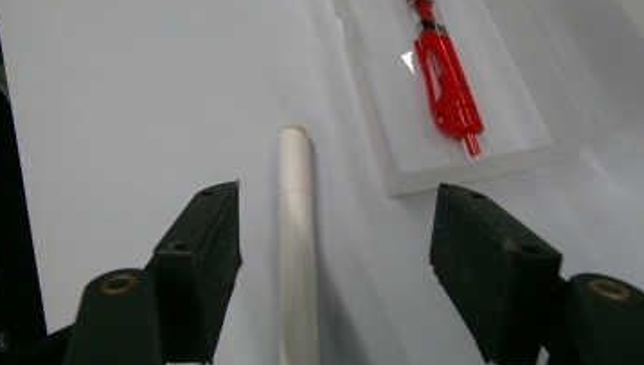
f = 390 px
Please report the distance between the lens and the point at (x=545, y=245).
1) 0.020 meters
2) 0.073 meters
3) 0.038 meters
2)

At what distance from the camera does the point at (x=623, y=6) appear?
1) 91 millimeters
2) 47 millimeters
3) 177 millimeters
3)

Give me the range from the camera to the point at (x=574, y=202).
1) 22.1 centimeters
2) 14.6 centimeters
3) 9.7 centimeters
2)

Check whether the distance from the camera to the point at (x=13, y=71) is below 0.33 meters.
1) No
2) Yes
2)

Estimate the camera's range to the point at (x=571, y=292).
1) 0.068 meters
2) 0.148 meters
1)

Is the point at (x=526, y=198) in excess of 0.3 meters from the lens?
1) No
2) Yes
1)

